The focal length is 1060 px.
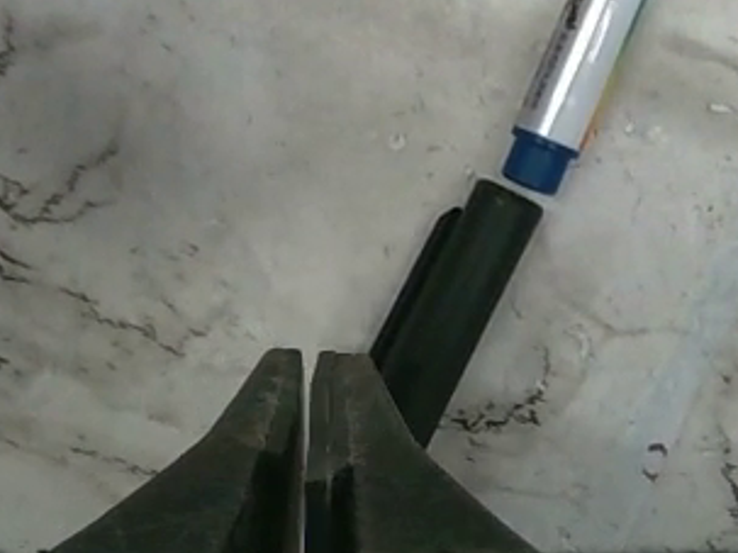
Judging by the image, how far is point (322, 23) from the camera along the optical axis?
0.162 m

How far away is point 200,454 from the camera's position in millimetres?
103

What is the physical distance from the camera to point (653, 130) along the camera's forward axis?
0.155 metres

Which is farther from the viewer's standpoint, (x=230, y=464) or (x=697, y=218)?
(x=697, y=218)

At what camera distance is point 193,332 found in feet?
0.568

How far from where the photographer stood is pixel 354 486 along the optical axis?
0.311 ft

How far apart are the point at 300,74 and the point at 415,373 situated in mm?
50

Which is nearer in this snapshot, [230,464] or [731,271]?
[230,464]

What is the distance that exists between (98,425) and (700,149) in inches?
4.19

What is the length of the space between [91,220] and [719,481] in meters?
0.107

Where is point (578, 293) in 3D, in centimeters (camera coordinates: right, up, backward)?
(3.2, -0.3, -16.1)

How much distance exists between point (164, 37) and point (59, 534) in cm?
8.6

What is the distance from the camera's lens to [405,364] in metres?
0.159

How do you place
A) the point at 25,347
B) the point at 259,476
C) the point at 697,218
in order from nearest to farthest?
1. the point at 259,476
2. the point at 697,218
3. the point at 25,347

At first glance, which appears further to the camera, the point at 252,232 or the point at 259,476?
the point at 252,232

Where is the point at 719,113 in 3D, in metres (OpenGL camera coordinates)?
(0.051, 0.024, -0.154)

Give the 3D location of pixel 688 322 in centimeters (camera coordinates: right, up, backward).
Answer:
(4.8, -0.7, -15.8)

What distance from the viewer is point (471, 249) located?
0.505ft

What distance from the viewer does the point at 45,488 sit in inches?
7.16

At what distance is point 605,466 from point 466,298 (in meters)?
0.035

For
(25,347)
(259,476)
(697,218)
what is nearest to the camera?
(259,476)

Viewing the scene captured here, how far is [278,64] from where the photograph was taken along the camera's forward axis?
165mm

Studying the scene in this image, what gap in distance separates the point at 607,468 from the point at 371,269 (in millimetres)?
48
